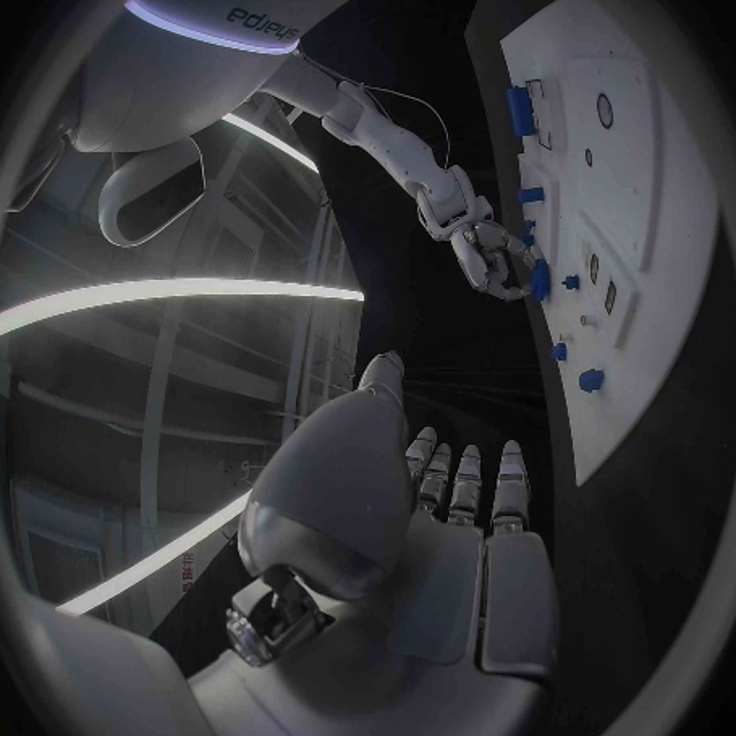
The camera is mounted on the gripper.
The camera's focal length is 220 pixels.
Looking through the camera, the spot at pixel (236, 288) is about 155cm away.
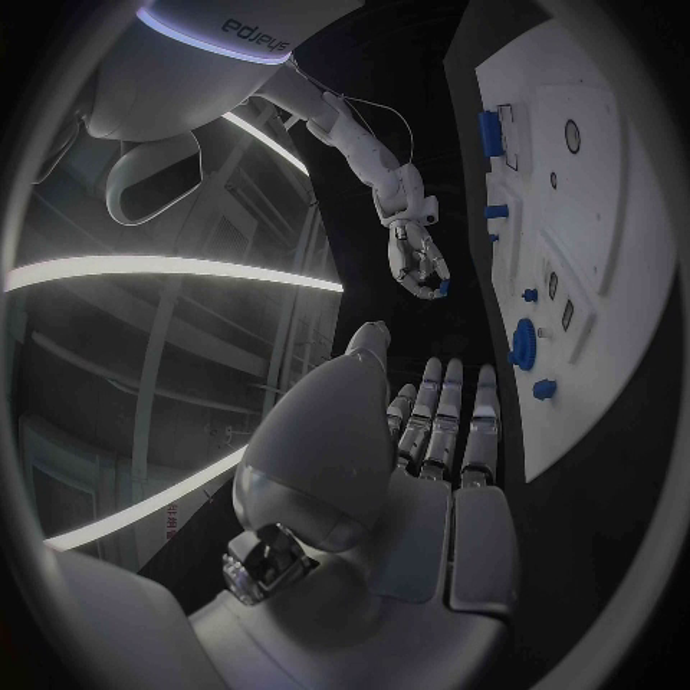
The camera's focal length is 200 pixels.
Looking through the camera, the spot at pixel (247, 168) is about 224cm away.
